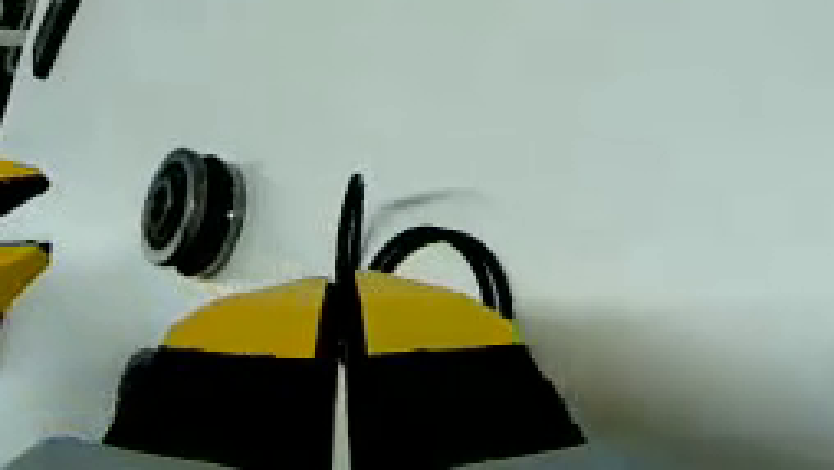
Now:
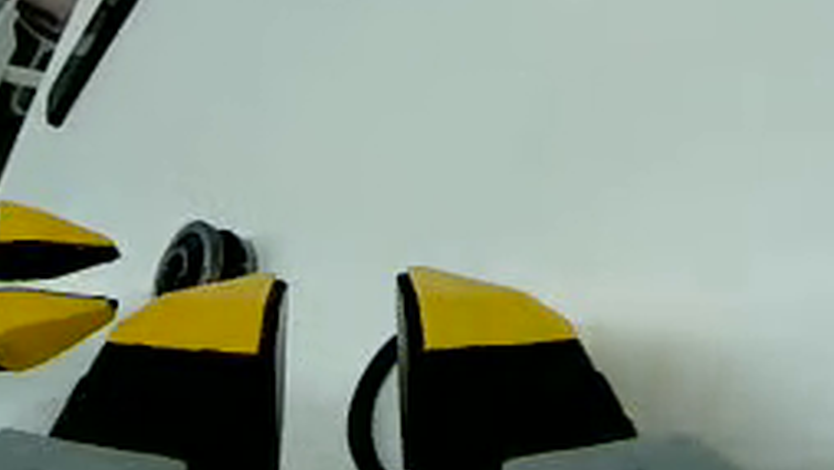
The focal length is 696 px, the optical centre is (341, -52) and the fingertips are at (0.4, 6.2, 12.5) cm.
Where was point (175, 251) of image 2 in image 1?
[159, 185]
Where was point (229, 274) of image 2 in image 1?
[214, 207]
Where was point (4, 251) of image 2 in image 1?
out of view
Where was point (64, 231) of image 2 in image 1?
out of view
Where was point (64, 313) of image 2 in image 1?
out of view
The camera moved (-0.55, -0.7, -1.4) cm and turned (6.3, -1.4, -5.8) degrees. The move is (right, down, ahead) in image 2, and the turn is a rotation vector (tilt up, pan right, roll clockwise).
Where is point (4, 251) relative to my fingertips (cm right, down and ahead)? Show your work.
Same point in image 1: out of view, so can't triangulate
Depth by eye ≈ 21.8 cm
Right of the camera ≈ -12.4 cm
Down from the camera ≈ 11.2 cm
Offset = (right, down, depth) - fingertips = (-12.4, 11.2, 21.8) - (0.4, 6.2, 12.5) = (-12.8, 5.0, 9.3) cm
Between the fingers? no
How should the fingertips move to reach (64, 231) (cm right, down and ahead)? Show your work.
Same point in image 1: out of view, so can't triangulate
Depth by eye ≈ 22.4 cm
Right of the camera ≈ -10.1 cm
Down from the camera ≈ 10.3 cm
Offset = (right, down, depth) - fingertips = (-10.1, 10.3, 22.4) - (0.4, 6.2, 12.5) = (-10.5, 4.1, 9.9) cm
Between the fingers? no
